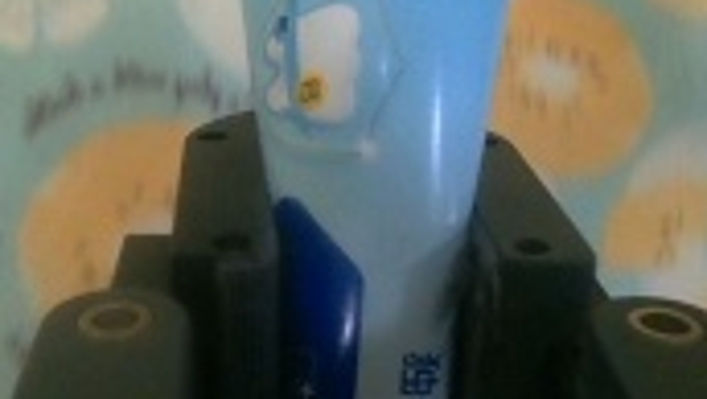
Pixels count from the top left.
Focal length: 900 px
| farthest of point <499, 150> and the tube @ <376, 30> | point <499, 150> |
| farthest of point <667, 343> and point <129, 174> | point <129, 174> |
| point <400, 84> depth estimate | 0.087 meters |
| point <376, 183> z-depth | 0.088 meters |
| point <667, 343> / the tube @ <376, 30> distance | 0.039 meters |
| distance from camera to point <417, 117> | 0.088 meters |
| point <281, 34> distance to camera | 0.089 meters |
